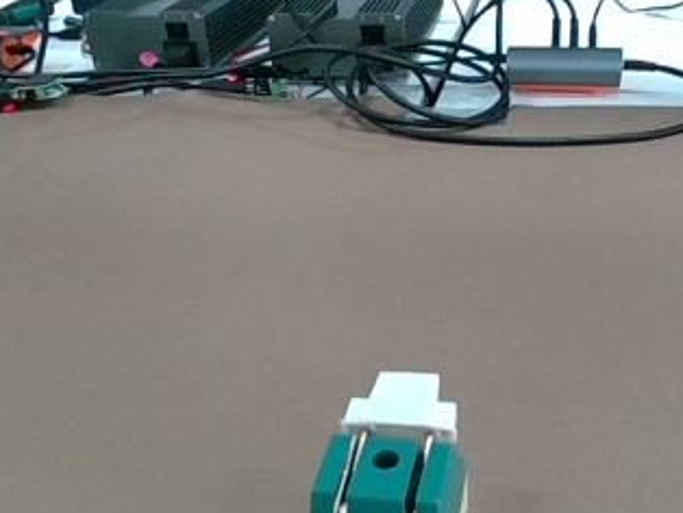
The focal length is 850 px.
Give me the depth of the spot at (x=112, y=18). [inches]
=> about 31.4 in
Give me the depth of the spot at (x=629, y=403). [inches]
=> about 13.7 in
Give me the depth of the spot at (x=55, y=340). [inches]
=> about 17.0 in
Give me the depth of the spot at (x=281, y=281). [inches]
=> about 18.1 in
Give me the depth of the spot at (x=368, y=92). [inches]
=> about 27.3 in
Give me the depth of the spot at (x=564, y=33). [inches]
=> about 28.6 in
